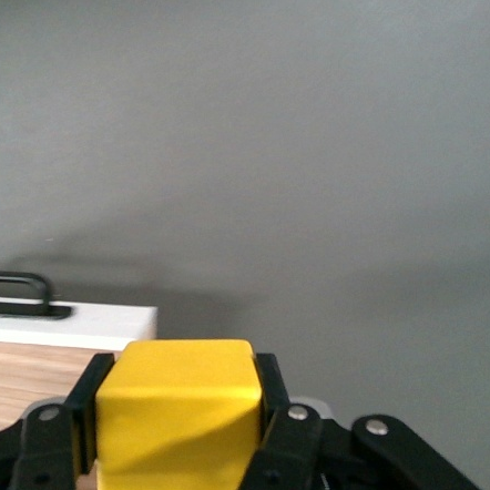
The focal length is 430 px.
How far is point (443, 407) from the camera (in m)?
0.506
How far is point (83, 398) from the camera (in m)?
0.126
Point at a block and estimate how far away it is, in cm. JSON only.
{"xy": [180, 402], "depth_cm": 12.7}
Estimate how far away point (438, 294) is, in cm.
48.5
